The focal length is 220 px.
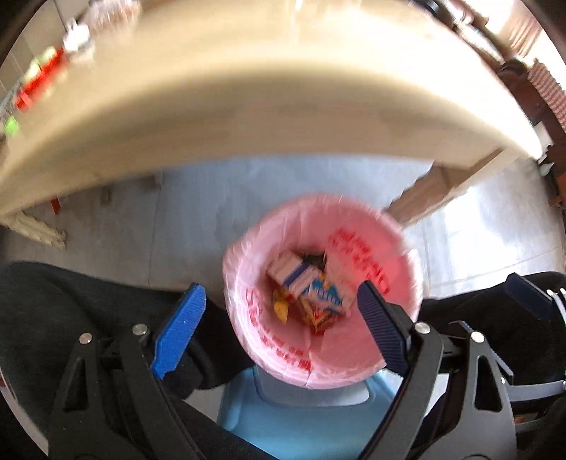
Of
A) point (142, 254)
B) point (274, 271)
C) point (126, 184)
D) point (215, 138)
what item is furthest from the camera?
point (126, 184)

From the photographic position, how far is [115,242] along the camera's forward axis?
517 millimetres

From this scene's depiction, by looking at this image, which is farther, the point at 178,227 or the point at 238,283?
the point at 178,227

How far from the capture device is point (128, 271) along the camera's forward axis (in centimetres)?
49.7

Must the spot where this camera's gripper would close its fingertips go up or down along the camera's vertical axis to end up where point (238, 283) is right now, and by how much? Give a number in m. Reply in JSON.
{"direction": "down", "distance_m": 0.030}

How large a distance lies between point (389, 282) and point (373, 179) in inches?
15.09

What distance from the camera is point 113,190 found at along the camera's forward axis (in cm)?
56.1

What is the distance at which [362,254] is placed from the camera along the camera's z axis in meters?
0.340

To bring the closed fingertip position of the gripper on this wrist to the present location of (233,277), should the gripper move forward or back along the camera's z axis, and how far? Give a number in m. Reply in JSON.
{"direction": "forward", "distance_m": 0.109}

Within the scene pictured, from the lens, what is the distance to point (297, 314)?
40.4cm

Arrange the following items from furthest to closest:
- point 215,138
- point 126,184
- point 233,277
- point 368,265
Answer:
1. point 126,184
2. point 368,265
3. point 233,277
4. point 215,138

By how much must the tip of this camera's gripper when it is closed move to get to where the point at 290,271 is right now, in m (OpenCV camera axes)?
(0.014, 0.048, 0.275)

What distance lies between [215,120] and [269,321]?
1.060 feet

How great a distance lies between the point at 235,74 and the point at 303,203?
0.191 m

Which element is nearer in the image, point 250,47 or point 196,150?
point 250,47

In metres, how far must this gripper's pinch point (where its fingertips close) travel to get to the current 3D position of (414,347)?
0.085

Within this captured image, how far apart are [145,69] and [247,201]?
47.2 centimetres

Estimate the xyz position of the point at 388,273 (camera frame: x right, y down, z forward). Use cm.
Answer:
(16.0, 6.9, 29.9)

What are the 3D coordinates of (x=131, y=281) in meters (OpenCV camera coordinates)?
(-0.427, 0.150, 0.490)

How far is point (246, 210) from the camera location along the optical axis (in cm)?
55.4

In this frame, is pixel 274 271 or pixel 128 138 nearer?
pixel 128 138

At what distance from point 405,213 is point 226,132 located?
1.441 ft

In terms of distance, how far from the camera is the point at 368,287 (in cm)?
10.5

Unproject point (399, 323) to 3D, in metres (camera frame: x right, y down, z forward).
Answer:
(0.047, 0.039, 0.073)

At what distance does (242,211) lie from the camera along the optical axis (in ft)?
1.813

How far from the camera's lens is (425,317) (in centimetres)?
31.8

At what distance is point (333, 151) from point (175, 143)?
11.1 centimetres
